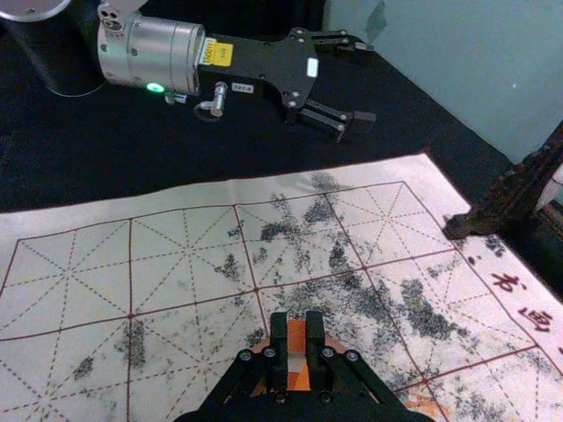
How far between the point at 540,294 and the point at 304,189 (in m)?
0.234

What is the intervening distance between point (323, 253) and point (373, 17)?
56.7cm

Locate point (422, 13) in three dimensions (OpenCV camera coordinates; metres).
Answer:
(0.228, -0.315, 0.546)

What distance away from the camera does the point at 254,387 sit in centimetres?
11.9

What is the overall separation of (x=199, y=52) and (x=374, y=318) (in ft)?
0.834

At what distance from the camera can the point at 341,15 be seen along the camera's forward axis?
0.784 metres

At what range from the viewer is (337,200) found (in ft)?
1.207

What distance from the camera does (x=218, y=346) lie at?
252 millimetres

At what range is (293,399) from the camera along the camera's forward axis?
99 mm

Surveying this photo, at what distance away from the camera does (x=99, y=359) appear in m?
0.240

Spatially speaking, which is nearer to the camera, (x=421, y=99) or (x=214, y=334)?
(x=214, y=334)

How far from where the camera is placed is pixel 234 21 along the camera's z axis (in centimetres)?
82.3

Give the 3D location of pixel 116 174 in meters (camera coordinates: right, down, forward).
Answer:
(-0.177, -0.040, 0.375)

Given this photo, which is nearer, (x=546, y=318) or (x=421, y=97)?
(x=546, y=318)

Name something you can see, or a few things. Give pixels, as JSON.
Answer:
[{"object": "block", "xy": [296, 362]}]

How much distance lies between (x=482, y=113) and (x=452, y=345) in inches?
13.53

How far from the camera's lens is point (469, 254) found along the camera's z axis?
32.5 cm

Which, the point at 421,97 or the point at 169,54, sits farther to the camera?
the point at 421,97
